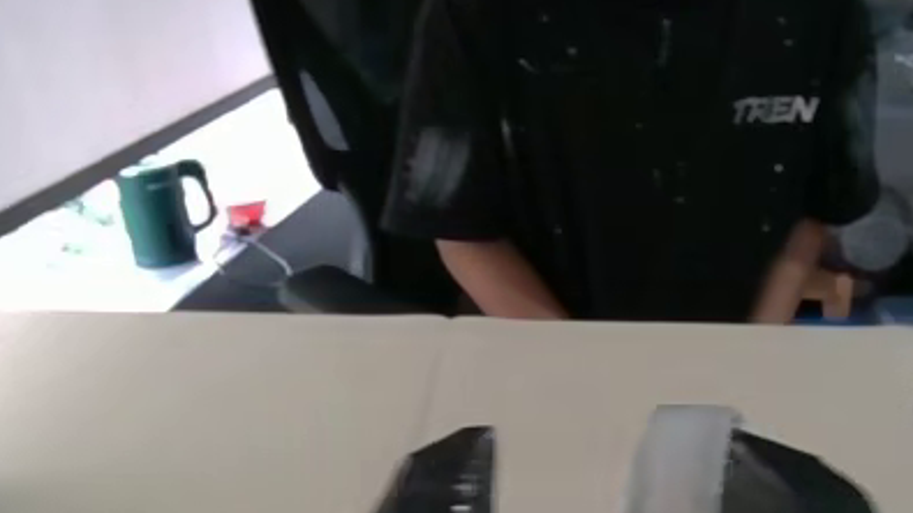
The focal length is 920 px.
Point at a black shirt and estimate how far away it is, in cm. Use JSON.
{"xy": [636, 61], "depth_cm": 83.9}
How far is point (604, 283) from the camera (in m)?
0.914
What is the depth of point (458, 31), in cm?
84.1
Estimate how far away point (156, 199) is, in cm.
145.6
